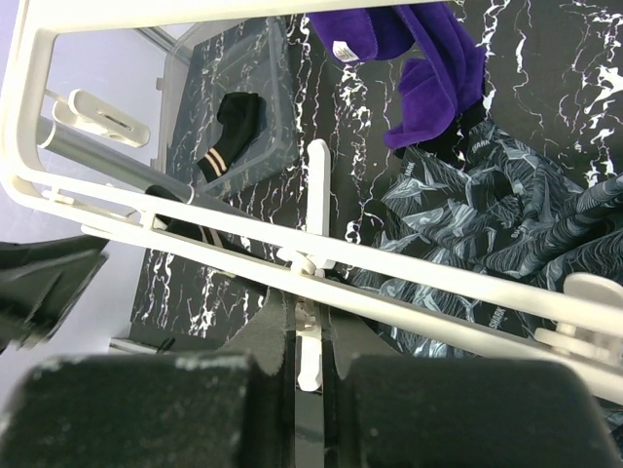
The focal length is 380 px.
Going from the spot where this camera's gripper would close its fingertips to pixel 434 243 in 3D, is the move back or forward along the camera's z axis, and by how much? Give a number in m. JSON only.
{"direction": "forward", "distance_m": 0.303}

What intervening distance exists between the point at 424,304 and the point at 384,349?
384 millimetres

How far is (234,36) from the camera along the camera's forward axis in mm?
874

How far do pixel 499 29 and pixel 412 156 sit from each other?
0.212m

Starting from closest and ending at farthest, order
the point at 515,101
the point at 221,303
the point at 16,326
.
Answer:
the point at 16,326 < the point at 515,101 < the point at 221,303

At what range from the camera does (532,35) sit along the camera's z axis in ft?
1.563

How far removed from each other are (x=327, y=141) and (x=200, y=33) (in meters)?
0.563

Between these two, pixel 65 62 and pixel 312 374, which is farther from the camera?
pixel 65 62

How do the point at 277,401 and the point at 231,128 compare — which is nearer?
the point at 277,401

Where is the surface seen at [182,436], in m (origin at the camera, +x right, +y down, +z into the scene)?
(-0.011, 0.016, 0.031)

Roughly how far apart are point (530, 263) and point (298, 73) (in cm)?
54.7

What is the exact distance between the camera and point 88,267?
0.345 metres

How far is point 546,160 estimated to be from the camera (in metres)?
0.416

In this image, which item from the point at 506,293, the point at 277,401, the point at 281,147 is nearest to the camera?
the point at 277,401

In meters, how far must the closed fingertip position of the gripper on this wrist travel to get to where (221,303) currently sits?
0.559

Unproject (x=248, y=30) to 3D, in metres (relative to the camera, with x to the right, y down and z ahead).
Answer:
(-0.150, -0.465, 0.848)

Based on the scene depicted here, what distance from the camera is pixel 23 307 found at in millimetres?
325

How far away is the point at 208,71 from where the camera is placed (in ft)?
2.952

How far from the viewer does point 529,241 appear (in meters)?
0.357

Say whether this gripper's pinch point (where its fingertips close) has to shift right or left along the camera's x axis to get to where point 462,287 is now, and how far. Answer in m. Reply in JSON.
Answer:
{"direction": "right", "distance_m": 0.038}

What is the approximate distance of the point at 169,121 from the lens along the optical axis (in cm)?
90.2

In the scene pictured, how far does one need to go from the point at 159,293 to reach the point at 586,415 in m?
0.844

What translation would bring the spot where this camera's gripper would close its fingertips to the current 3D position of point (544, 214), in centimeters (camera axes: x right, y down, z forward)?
(22.0, -4.1, 21.1)

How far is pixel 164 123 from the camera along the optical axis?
0.889 metres

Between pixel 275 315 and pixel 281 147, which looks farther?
pixel 281 147

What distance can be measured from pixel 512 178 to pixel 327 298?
1.183 ft

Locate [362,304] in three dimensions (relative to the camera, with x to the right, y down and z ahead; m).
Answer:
(0.013, 0.019, 0.109)
